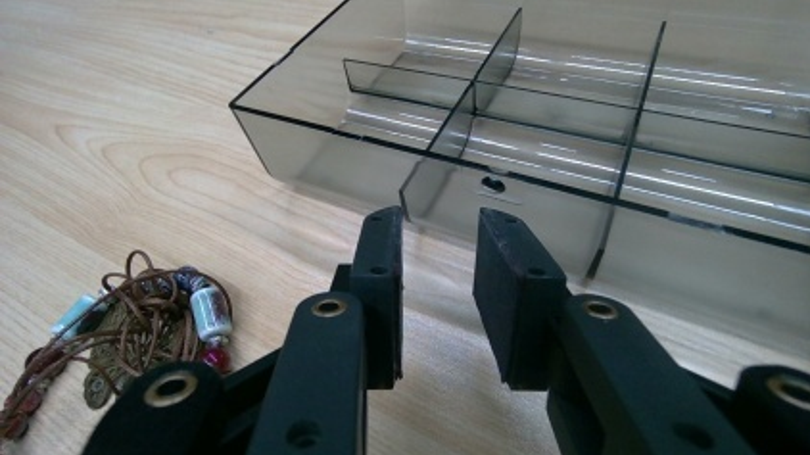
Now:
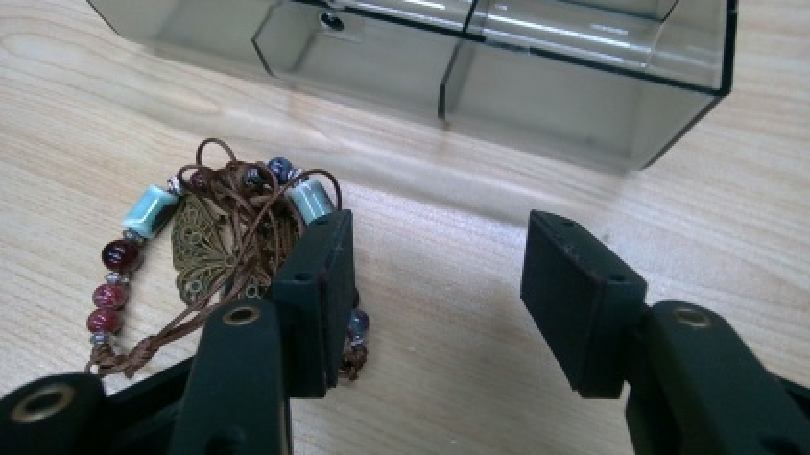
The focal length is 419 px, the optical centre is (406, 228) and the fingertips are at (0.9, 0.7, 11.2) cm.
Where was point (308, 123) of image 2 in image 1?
[437, 269]
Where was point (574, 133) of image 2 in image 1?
[742, 303]
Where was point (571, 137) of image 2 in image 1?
[738, 307]
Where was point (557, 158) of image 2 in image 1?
[725, 331]
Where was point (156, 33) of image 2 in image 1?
[297, 173]
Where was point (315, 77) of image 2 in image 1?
[447, 225]
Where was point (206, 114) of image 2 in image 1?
[336, 251]
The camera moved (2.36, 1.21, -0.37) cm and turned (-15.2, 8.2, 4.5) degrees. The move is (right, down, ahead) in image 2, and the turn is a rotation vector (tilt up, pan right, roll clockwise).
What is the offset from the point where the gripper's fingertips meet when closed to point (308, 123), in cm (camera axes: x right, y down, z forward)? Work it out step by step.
Match in image 1: (437, 269)
Lens distortion: small
Without the rotation = (437, 269) rotated by (15.2, -8.2, -4.5) degrees = (375, 157)
Parallax in x = 375 - 308 = 67 px
Pixels from centre = 375 - 406 = -31 px
Depth = (focal length * move right - pixels from centre * move ahead) / parallax = (419 * 2.36 - (-31) * (-0.37)) / 67 = (988.84 - 11.47) / 67 = 977.37 / 67 = 14.6 cm
Right of the camera = (x - centre x) * depth / focal length = (308 - 406) * 14.6 / 419 = -3.4 cm
Down from the camera = (y - centre y) * depth / focal length = (123 - 228) * 14.6 / 419 = -3.7 cm
From the fingertips = (right, down, depth) - fingertips = (-3.4, -3.7, 14.6) - (0.9, 0.7, 11.2) = (-4.3, -4.4, 3.4) cm
Is that point where the fingertips would close? no
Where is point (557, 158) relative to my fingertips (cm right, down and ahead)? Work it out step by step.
Match in image 1: (725, 331)
Lens distortion: small
Without the rotation = (725, 331) rotated by (15.2, -8.2, -4.5) degrees = (636, 194)
Parallax in x = 636 - 557 = 79 px
Pixels from centre = 636 - 406 = 230 px
Depth = (focal length * move right - pixels from centre * move ahead) / parallax = (419 * 2.36 - 230 * (-0.37)) / 79 = (988.84 - (-85.1)) / 79 = 1073.94 / 79 = 13.6 cm
Right of the camera = (x - centre x) * depth / focal length = (557 - 406) * 13.6 / 419 = 4.9 cm
Down from the camera = (y - centre y) * depth / focal length = (158 - 228) * 13.6 / 419 = -2.3 cm
From the fingertips = (right, down, depth) - fingertips = (4.9, -2.3, 13.6) - (0.9, 0.7, 11.2) = (4.0, -3.0, 2.4) cm
Is that point where the fingertips would close? no
